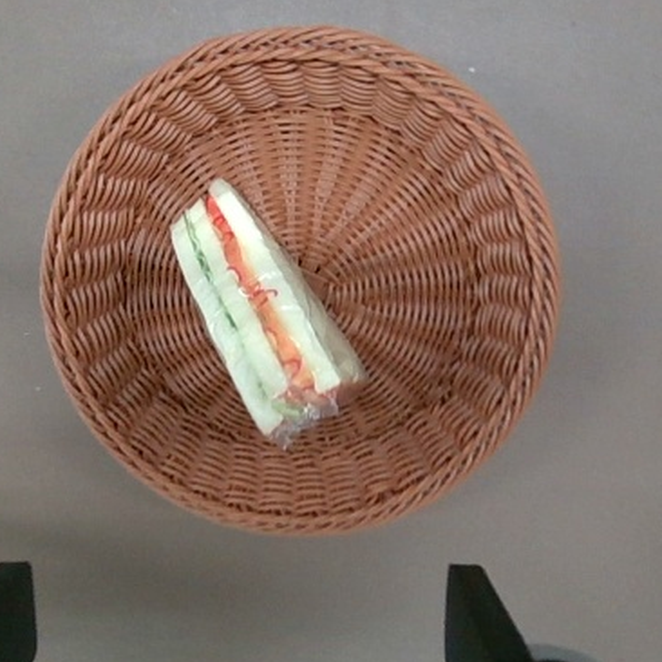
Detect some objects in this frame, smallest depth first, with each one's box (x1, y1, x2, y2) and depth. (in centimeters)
1. wrapped sandwich: [172, 179, 365, 447], 34.2 cm
2. brown wicker basket: [42, 27, 559, 534], 42.0 cm

